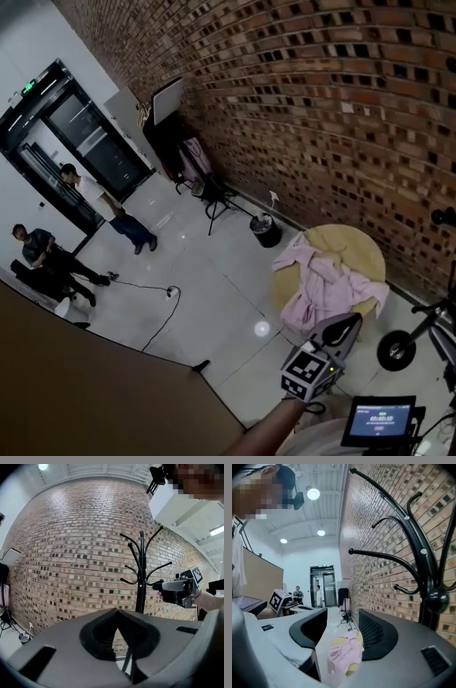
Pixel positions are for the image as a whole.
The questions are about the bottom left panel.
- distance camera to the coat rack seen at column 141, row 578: 16.5 in.
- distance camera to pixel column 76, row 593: 31.3 in.
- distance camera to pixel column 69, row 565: 32.1 in.
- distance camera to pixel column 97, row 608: 30.8 in.
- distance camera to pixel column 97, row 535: 34.0 in.
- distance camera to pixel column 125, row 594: 31.9 in.
